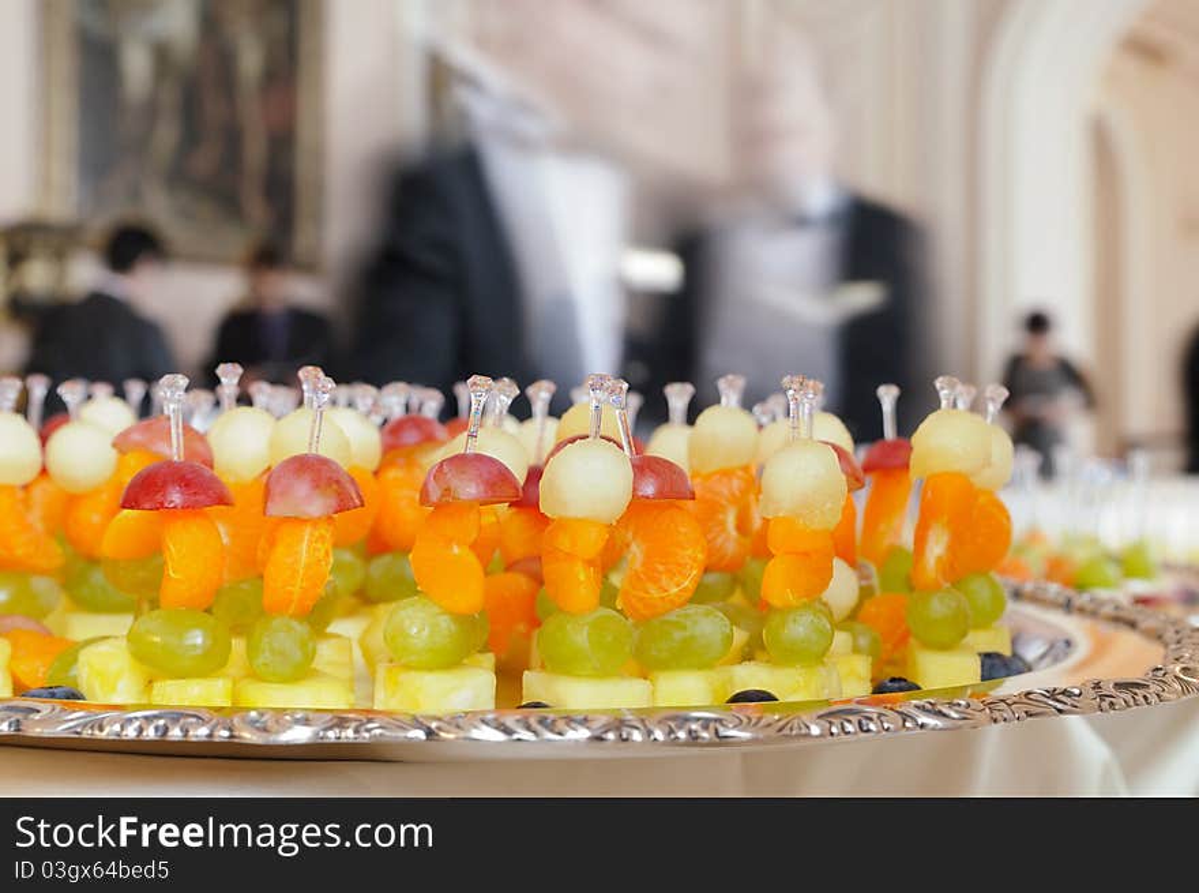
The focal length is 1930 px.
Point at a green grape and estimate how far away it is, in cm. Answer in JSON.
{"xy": [180, 642], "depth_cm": 45.0}
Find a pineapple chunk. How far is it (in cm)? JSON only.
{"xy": [587, 691], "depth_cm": 44.2}
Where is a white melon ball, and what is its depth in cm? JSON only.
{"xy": [804, 486], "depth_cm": 46.6}
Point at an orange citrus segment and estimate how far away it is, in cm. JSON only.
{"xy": [662, 562], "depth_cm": 46.3}
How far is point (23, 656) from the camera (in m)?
0.476
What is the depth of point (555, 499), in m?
0.447
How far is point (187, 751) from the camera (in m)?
0.400
